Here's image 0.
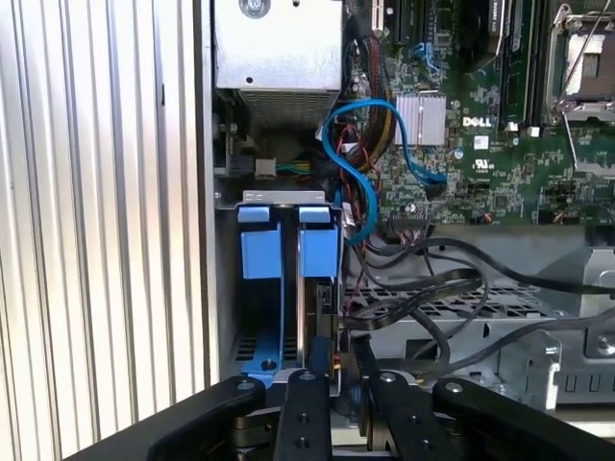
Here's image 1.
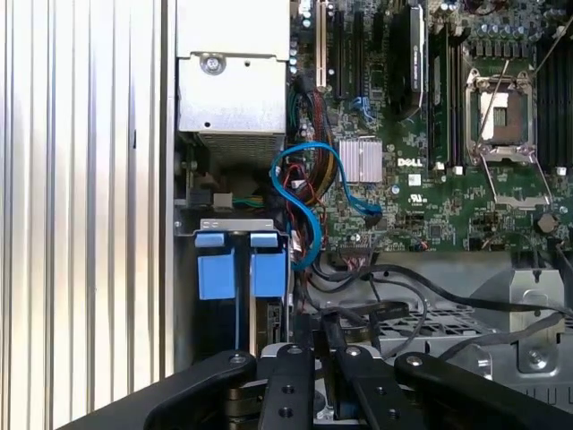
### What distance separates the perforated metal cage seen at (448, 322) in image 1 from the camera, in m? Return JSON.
{"result_m": 0.323}

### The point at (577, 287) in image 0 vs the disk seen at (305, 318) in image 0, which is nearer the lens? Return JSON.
{"result": "disk seen at (305, 318) in image 0"}

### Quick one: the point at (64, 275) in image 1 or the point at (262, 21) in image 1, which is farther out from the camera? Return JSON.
{"result": "point at (64, 275) in image 1"}

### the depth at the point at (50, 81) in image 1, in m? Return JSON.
{"result_m": 0.349}

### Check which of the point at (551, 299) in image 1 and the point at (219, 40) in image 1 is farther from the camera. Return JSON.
{"result": "point at (551, 299) in image 1"}

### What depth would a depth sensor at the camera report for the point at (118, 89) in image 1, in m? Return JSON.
{"result_m": 0.358}

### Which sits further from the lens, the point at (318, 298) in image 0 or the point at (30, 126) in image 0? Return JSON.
{"result": "point at (30, 126) in image 0"}

